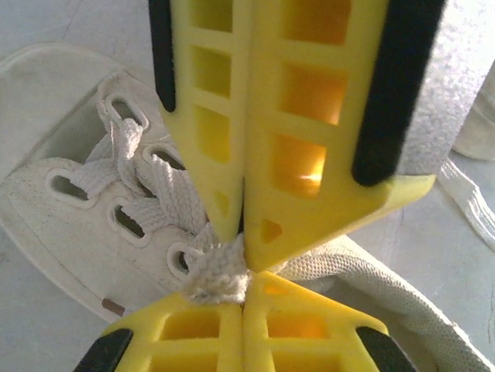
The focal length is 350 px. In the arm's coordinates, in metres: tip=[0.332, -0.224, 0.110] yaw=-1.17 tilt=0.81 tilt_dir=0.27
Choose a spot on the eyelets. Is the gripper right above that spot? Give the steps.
Eyelets: pixel (130, 220)
Going straight down, the gripper lands at: (217, 288)
Offset right in the picture ~ -0.036 m
Offset up in the picture ~ 0.023 m
Picture right, in the arm's axes = (cos(yaw), sin(yaw)) = (cos(-1.17), sin(-1.17)) = (0.390, -0.921)
Picture up, in the arm's axes = (-sin(yaw), cos(yaw)) = (0.921, 0.390)
Move = offset right * picture right + offset up * picture up = -0.036 * (0.390, -0.921) + 0.023 * (0.921, 0.390) = (0.007, 0.042) m
New position = tip + move = (0.332, -0.224) + (0.007, 0.042) = (0.339, -0.182) m
Length of the move = sqrt(0.007**2 + 0.042**2) = 0.043 m
Lined up (within 0.02 m)? 0.043 >= 0.02, so no
